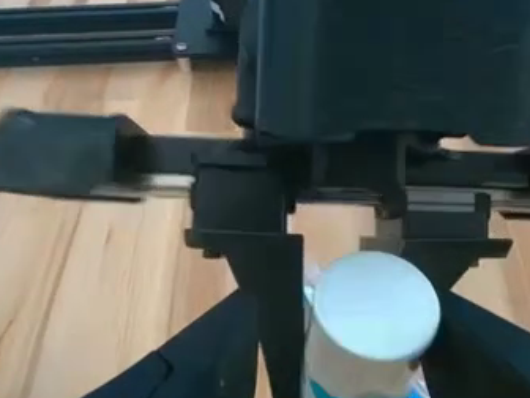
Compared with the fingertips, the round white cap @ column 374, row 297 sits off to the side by 0.3 cm right.
